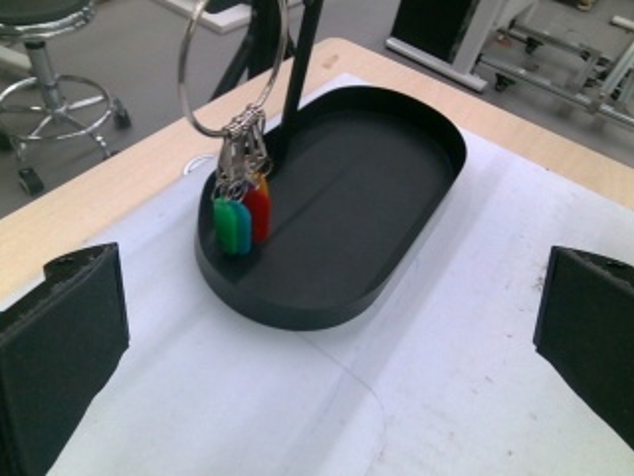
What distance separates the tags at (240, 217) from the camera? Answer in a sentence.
I'd say 28.9 cm.
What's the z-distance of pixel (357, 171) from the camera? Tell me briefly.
40.4 cm from the camera.
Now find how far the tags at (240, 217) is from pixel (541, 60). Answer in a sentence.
That's roughly 236.6 cm.
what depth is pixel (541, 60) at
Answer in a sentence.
It's 217.3 cm away.
